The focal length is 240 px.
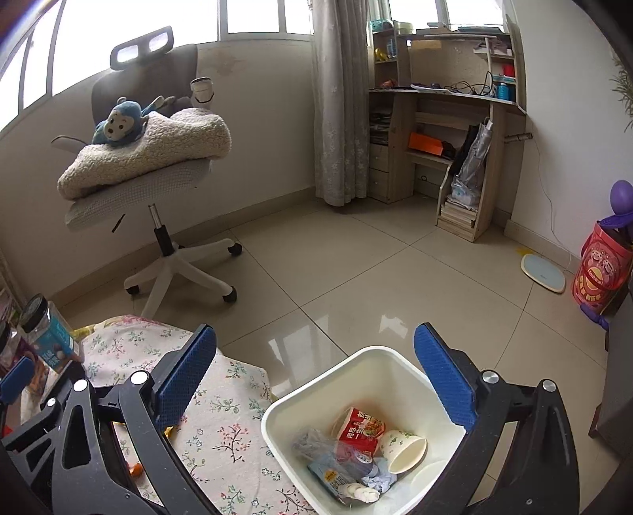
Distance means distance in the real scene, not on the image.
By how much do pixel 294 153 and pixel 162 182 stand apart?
99.5 cm

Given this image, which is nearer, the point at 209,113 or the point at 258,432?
the point at 258,432

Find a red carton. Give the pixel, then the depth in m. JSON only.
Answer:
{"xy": [362, 432], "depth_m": 0.373}

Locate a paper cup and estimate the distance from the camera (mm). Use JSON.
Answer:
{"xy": [407, 449], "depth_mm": 309}

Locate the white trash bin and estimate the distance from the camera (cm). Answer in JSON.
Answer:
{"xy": [312, 388], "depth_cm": 30.1}

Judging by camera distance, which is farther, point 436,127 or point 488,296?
point 436,127

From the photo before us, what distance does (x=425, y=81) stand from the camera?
1156 mm

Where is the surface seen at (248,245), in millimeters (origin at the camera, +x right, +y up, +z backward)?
(-328, 69, -1142)

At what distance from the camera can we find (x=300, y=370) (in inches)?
23.62

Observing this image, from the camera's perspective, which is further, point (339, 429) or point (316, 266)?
point (316, 266)

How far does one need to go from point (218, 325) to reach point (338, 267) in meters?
0.50

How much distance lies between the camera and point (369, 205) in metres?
1.44

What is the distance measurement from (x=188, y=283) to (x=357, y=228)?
83.9 cm

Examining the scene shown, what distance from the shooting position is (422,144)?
1.25 metres

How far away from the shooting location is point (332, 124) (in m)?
1.10

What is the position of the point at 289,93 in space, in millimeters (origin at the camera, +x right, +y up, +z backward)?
(-156, 937, -1146)

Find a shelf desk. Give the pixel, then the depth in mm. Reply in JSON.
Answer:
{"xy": [447, 130], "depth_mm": 1166}

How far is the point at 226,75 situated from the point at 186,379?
1.35m

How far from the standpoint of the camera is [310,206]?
4.813 feet

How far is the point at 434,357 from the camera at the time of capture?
0.09 m

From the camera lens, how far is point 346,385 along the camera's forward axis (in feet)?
1.11
